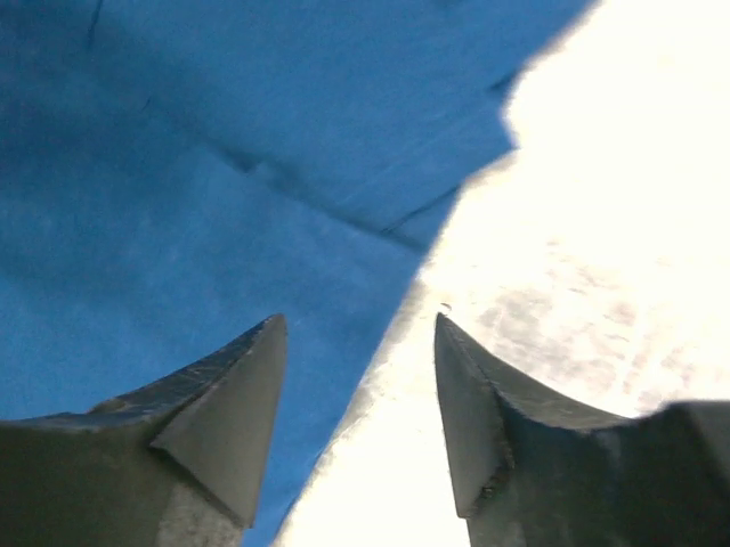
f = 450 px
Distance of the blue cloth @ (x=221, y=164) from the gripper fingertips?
11.6 centimetres
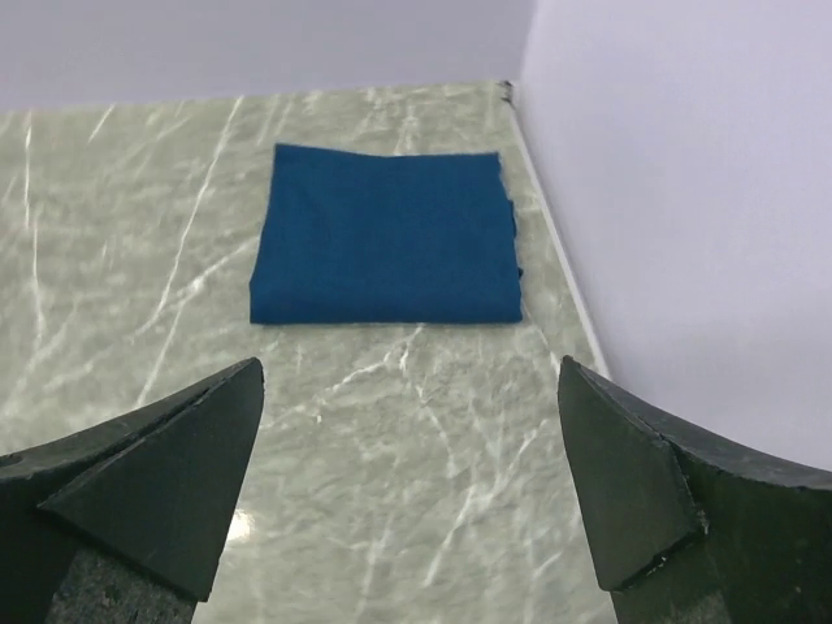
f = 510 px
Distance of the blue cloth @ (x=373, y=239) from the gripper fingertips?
37.8 centimetres
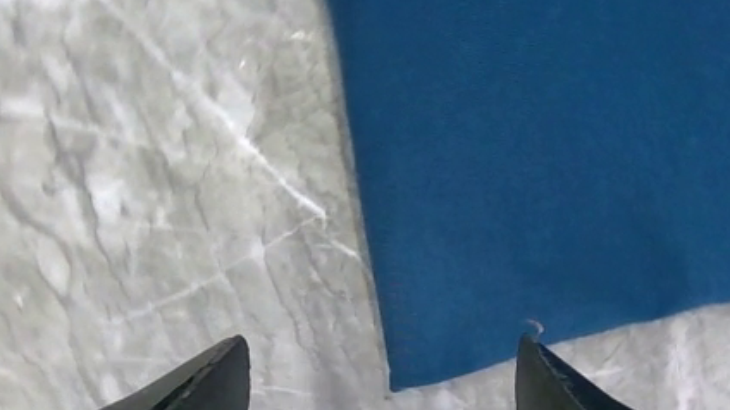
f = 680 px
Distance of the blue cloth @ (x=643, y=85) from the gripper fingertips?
11.5 centimetres
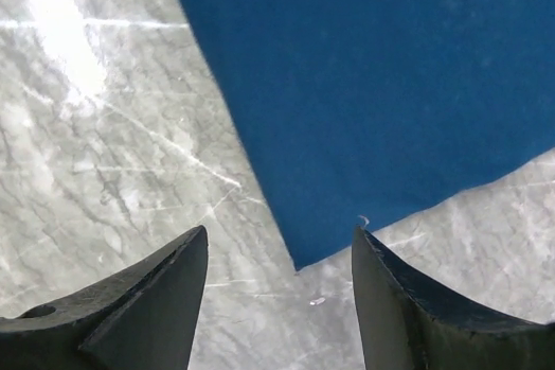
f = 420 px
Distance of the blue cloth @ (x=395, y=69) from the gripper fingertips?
12.6 centimetres
